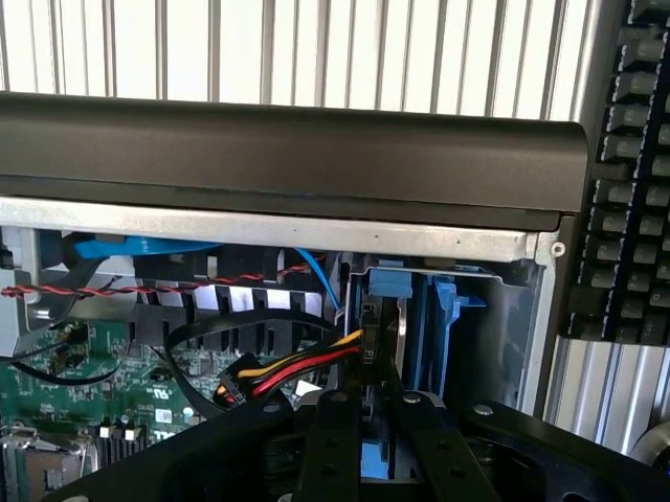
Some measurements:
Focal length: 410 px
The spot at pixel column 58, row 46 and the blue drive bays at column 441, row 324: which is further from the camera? the spot at pixel column 58, row 46
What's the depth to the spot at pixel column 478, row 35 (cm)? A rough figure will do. ~29 cm
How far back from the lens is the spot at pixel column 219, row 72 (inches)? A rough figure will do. ~12 in
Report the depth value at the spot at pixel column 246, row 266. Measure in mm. ~213 mm
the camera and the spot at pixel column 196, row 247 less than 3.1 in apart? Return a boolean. false
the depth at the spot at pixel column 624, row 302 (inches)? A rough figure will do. ~11 in
